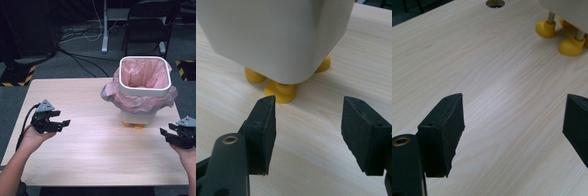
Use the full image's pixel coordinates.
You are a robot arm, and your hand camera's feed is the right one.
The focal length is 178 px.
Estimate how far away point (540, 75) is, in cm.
31.9
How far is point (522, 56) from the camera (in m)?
0.346
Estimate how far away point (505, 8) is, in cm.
44.3
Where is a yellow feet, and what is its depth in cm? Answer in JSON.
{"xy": [571, 45], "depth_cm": 34.2}
